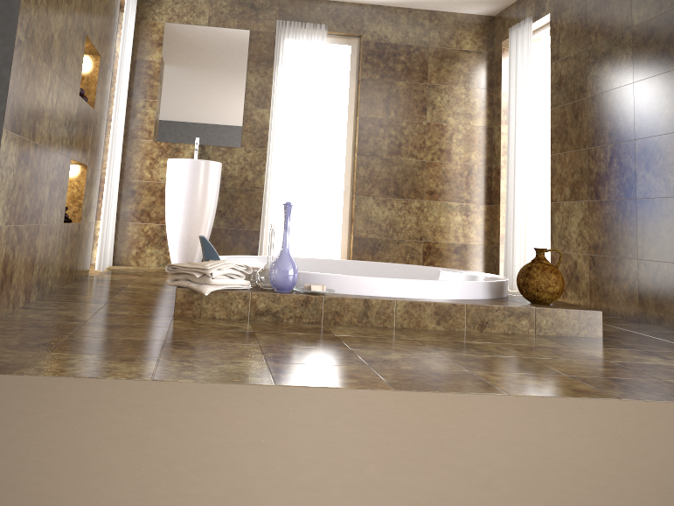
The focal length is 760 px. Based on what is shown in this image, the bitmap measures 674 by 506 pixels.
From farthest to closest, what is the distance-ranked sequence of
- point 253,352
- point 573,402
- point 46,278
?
point 46,278 > point 253,352 > point 573,402

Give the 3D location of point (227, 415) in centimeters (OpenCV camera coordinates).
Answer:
(-25, 36, 185)

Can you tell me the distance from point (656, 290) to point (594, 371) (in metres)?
1.96

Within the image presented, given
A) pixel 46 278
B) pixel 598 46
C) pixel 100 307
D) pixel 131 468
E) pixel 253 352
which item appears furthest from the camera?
pixel 598 46

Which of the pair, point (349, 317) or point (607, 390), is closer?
point (607, 390)

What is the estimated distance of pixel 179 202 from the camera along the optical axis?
6.18 metres

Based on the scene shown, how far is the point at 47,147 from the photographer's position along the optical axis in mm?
3510

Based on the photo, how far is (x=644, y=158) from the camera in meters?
4.60

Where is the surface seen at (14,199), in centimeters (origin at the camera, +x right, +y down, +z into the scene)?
(-130, -21, 303)

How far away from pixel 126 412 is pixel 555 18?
4.97 m

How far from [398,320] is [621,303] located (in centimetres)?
194

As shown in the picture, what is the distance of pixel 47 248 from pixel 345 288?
1.50 meters

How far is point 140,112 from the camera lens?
6.49m

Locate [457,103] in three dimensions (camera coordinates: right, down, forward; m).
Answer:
(1.13, -1.37, 6.96)

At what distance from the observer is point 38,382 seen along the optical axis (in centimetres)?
203

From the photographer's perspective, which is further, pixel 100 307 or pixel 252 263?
pixel 252 263

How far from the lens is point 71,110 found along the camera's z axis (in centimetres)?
396

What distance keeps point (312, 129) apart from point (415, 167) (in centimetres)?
101

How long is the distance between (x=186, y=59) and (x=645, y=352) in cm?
457

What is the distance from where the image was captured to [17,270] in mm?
3259

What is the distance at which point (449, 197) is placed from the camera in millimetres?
6981

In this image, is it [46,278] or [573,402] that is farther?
[46,278]

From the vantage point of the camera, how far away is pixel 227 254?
21.9 ft
